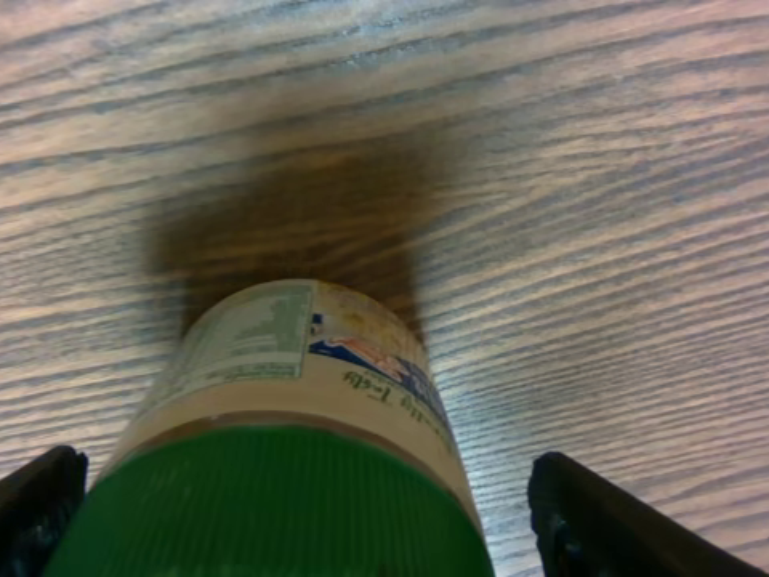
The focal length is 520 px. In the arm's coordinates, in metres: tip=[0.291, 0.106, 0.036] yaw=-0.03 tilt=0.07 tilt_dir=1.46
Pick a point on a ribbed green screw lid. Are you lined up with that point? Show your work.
Ribbed green screw lid: at (271, 502)
Where the gripper would land: (321, 363)
Gap right in the image ≈ -0.006 m
Gap up in the image ≈ 0.020 m (measured in the arm's xy plane; from this camera angle, the point appears below the landing spot)
Image right, in the arm's axes = (cos(yaw), sin(yaw)) = (cos(-0.03), sin(-0.03)) = (1.000, -0.030)
Image up, in the arm's axes = (-sin(yaw), cos(yaw)) = (0.030, 1.000)
Move = gap right * image right + gap up * image up = -0.006 * (1.000, -0.030) + 0.020 * (0.030, 1.000) = (-0.005, 0.020) m
New position = tip + move = (0.291, 0.106) + (-0.005, 0.020) = (0.286, 0.126) m
Length of the move = sqrt((-0.005)^2 + 0.020^2) = 0.021 m
Lined up (within 0.02 m)? 0.021 >= 0.02, so no
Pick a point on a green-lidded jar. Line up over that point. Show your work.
Green-lidded jar: at (285, 473)
Where the gripper would land: (321, 363)
Gap right in the image ≈ -0.005 m
Gap up in the image ≈ 0.021 m (measured in the arm's xy plane; from this camera angle, the point appears below the landing spot)
Image right, in the arm's axes = (cos(yaw), sin(yaw)) = (cos(-0.03), sin(-0.03)) = (1.000, -0.030)
Image up, in the arm's axes = (-sin(yaw), cos(yaw)) = (0.030, 1.000)
Move = gap right * image right + gap up * image up = -0.005 * (1.000, -0.030) + 0.021 * (0.030, 1.000) = (-0.004, 0.021) m
New position = tip + move = (0.291, 0.106) + (-0.004, 0.021) = (0.287, 0.127) m
Length of the move = sqrt((-0.004)^2 + 0.021^2) = 0.021 m
Lined up before the move (within 0.02 m)? 0.021 >= 0.02, so no
